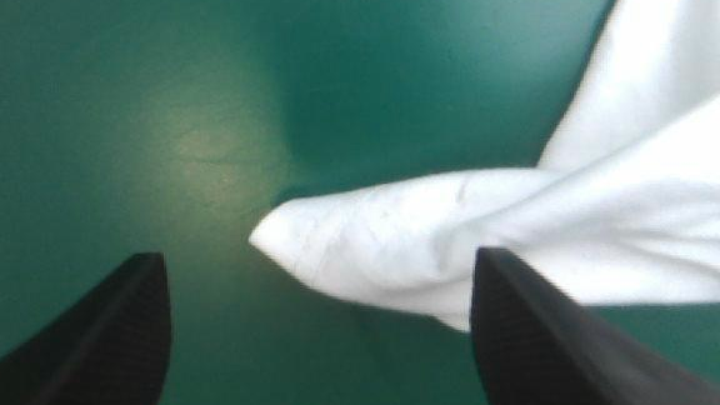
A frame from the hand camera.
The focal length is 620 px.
- How far must the end effector move forward until its tips are level with the white cloth seen at (x=615, y=215), in centimetres? Tell me briefly.
- Close to 3.2 cm.
- Is the white cloth seen at (x=615, y=215) sitting left or right of the fingertips? Tell me briefly.
- Right!
